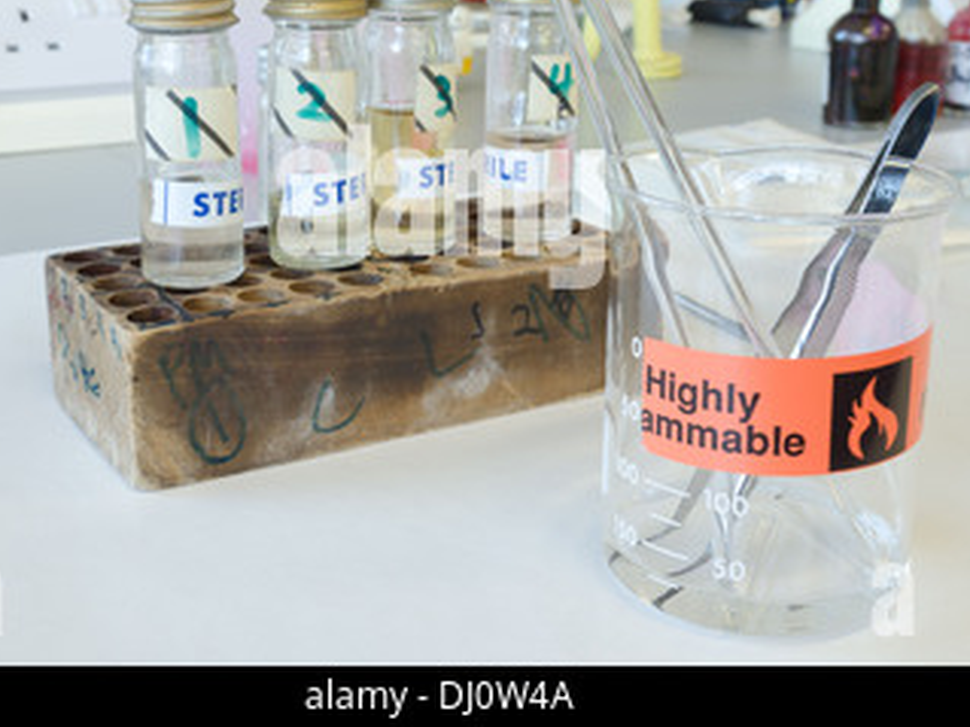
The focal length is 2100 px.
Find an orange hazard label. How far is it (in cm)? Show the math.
Location: (782, 409)
Edges: (643, 412), (922, 406)
Apparent span = sqrt((922 - 643)^2 + (412 - 406)^2) = 279 px
Actual span: about 6.0 cm
Depth = focal length * actual span / apparent span = 2100 * 6.0 / 279 = 45.2 cm
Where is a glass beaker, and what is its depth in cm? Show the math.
Location: (749, 424)
Edges: (755, 631), (779, 150)
Apparent span = sqrt((779 - 755)^2 + (631 - 150)^2) = 482 px
Actual span: about 10.5 cm
Depth = focal length * actual span / apparent span = 2100 * 10.5 / 482 = 45.7 cm
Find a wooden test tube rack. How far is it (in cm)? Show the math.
Location: (314, 351)
Edges: (53, 375), (606, 320)
Apparent span = sqrt((606 - 53)^2 + (375 - 320)^2) = 556 px
Actual span: about 14.3 cm
Depth = focal length * actual span / apparent span = 2100 * 14.3 / 556 = 54.0 cm
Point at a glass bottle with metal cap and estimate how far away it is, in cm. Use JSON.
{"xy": [187, 126], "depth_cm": 53.3}
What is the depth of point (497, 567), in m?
0.480
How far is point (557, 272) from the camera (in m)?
0.570
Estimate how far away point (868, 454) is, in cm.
45.3
